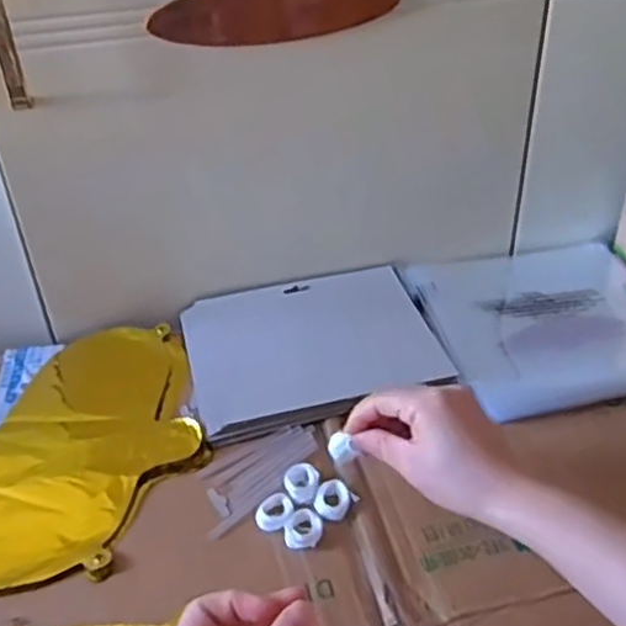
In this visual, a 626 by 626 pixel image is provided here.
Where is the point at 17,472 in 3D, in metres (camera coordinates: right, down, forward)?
(-0.215, 0.114, 0.556)

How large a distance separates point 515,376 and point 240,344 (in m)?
0.234

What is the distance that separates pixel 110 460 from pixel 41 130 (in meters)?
0.293

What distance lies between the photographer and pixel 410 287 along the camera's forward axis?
711 mm

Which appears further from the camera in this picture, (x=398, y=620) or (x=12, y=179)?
(x=12, y=179)

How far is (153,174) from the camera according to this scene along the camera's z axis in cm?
68.6

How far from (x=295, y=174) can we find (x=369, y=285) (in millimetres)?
128

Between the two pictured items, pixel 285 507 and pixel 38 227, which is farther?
pixel 38 227

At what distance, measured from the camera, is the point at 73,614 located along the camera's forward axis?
0.474 metres

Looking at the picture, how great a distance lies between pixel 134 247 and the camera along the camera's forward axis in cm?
70.0

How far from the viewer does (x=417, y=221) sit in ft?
2.382

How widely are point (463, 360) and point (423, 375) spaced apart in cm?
3.9

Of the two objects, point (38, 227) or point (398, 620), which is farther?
point (38, 227)

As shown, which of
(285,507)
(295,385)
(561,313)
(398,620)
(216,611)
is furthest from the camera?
(561,313)

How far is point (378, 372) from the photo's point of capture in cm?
62.2

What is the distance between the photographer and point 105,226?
686 mm

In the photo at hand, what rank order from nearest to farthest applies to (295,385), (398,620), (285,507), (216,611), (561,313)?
1. (216,611)
2. (398,620)
3. (285,507)
4. (295,385)
5. (561,313)

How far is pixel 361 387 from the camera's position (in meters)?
0.610

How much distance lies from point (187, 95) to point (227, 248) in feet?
0.488

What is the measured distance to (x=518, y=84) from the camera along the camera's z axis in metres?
0.653

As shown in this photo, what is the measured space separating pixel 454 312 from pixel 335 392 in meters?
0.146

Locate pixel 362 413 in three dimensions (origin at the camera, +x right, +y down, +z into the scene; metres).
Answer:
(0.032, 0.062, 0.480)

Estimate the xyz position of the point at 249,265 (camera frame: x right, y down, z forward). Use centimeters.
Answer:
(-6.2, -4.9, 72.9)
